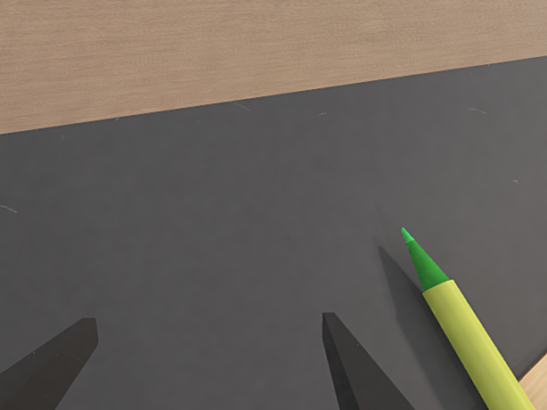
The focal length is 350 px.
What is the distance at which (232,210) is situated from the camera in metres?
0.222

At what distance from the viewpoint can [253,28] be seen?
197.6 cm

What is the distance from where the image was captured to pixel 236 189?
0.761ft

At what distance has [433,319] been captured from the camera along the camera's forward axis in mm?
205

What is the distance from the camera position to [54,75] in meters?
1.511

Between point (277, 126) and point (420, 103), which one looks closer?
point (277, 126)

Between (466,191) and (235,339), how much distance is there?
8.07 inches

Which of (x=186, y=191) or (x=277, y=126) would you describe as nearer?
(x=186, y=191)

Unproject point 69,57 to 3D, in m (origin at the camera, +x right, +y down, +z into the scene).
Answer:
(-0.934, -0.677, 1.588)

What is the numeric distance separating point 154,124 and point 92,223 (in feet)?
0.286

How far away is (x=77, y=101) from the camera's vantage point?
4.763ft

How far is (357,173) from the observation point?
0.849ft

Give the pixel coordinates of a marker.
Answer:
[469,340]

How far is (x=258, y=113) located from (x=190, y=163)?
2.91 inches

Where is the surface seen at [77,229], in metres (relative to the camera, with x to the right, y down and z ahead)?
(-0.112, 0.014, 0.198)

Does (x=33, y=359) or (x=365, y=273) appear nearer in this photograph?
(x=33, y=359)

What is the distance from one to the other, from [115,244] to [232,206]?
7.2 centimetres

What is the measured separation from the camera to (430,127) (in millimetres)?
303
